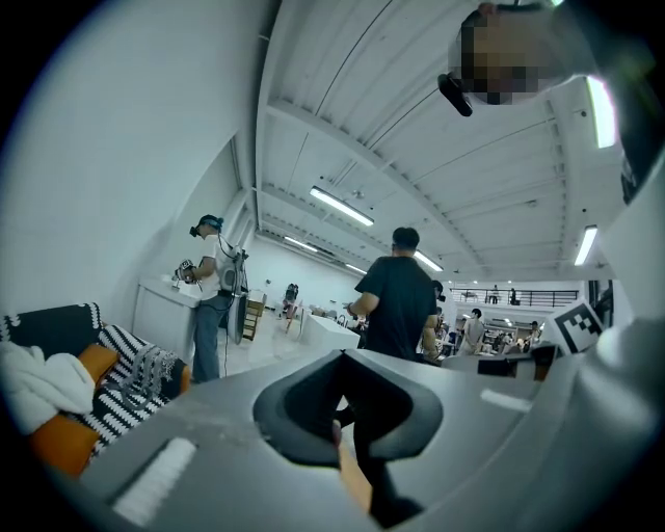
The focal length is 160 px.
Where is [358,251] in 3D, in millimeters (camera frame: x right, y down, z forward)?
(537, -615, 4790)

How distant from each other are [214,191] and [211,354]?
206.4 cm

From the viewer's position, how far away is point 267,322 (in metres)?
3.640

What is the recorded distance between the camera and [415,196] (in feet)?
6.125

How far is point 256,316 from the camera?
2.686 m

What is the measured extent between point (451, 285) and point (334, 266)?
11.586 feet

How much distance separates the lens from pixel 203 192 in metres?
1.443

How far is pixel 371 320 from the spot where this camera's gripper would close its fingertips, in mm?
796

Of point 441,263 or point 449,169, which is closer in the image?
point 449,169

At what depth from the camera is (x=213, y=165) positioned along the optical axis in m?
1.369

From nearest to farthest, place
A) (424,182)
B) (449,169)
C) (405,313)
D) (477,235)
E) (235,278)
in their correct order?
(405,313), (235,278), (449,169), (424,182), (477,235)

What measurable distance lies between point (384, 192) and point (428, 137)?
107.5cm

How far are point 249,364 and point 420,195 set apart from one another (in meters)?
3.141

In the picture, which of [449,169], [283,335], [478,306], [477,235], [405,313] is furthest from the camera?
[478,306]

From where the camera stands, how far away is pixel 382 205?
8.312 feet

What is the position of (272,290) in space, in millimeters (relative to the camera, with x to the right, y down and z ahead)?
(-1979, 534, 4299)

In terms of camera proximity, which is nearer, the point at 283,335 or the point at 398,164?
the point at 398,164

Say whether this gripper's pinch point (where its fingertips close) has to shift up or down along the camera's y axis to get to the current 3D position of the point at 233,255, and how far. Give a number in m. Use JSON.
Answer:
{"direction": "up", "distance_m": 0.181}

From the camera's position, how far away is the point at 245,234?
3920mm

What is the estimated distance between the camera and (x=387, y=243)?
12.835ft

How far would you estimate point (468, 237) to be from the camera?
2465 mm

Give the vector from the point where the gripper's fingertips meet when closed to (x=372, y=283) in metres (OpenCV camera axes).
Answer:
(0.159, 0.007, 0.730)

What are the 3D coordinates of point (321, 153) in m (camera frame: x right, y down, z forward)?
(-0.268, -1.594, 1.810)

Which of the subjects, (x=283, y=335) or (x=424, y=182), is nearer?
(x=424, y=182)

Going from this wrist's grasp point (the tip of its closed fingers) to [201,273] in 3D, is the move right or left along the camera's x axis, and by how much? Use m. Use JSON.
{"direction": "left", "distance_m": 0.944}

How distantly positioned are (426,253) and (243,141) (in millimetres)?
4188

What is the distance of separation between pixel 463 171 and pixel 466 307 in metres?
3.889
